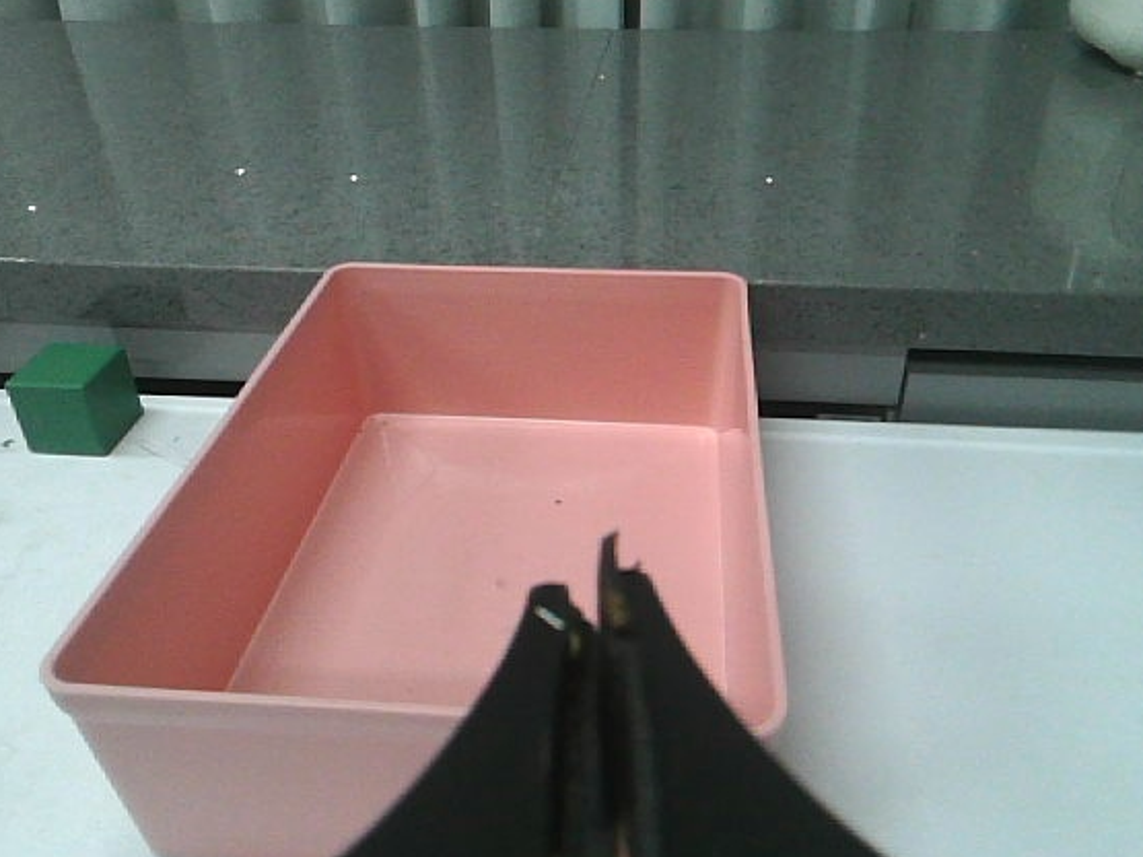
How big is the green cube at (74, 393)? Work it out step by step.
Real size ≈ 6.5 cm
Opposite edges: (74, 345), (74, 454)
Apparent size = 454 − 345 = 109 px
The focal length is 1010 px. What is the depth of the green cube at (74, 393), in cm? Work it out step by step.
Depth = focal length × real size / apparent size = 1010 × 6.5 / 109 = 60.2 cm
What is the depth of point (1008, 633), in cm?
47.4
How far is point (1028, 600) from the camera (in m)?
0.492
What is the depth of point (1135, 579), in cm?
50.2
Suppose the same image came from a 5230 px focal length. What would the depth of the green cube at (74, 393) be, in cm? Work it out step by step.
Depth = focal length × real size / apparent size = 5230 × 6.5 / 109 = 311.9 cm
